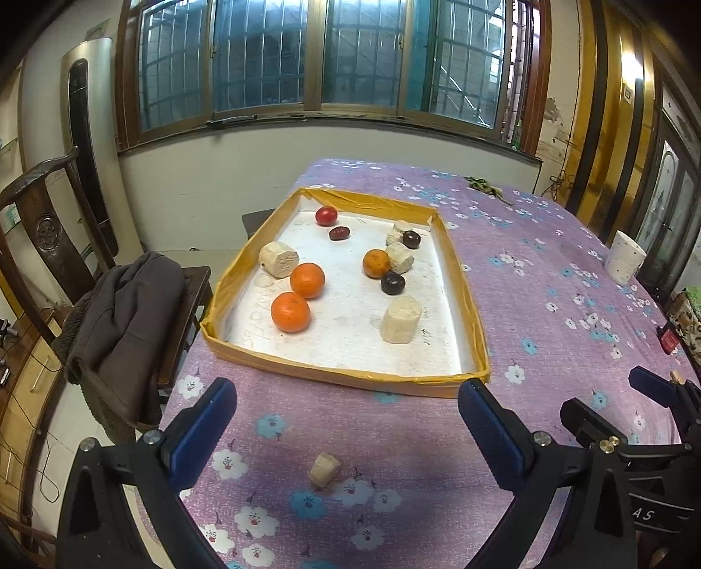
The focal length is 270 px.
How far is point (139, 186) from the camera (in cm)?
129.2
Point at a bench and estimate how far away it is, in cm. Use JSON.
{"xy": [548, 280], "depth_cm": 34.4}
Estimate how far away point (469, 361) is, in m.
0.213
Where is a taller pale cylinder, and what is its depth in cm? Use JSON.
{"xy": [400, 318], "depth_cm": 22.0}
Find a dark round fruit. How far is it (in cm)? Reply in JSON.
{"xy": [392, 283], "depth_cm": 28.0}
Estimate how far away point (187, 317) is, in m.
0.601
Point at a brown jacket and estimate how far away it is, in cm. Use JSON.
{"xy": [122, 324], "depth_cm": 46.1}
